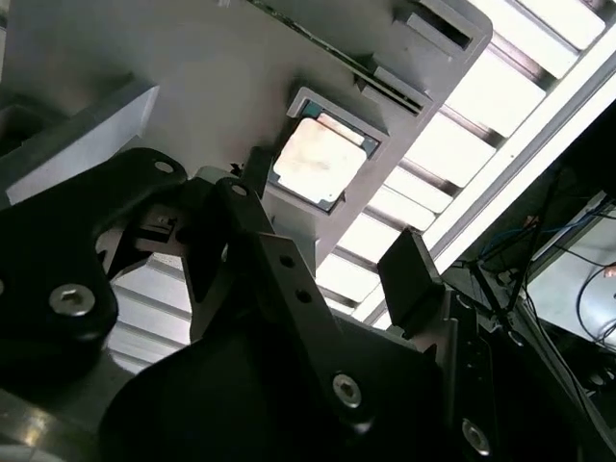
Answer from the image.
Operator: how far away is the surface at column 528, row 40 from the surface at column 506, row 41
Robot: 0.5 inches
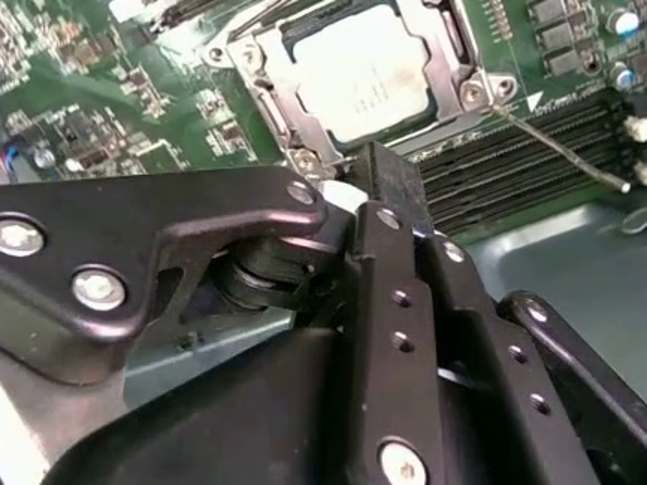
Operator: how far away is the surface at column 209, row 373 from the surface at column 393, row 21
Robot: 6.4 inches
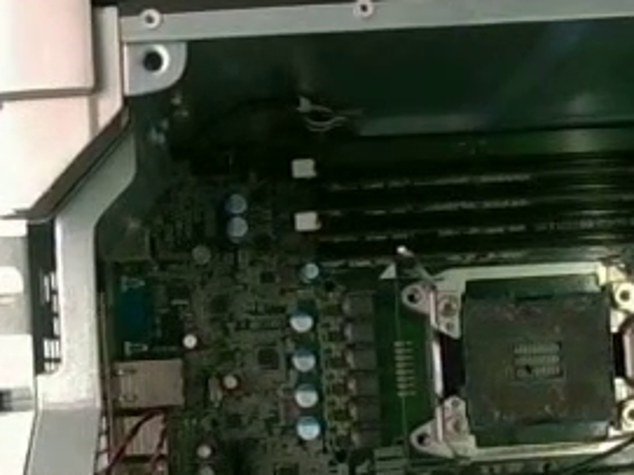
Operator: how far away is the surface at column 197, row 434 from the surface at column 277, row 307
Robot: 2.3 inches
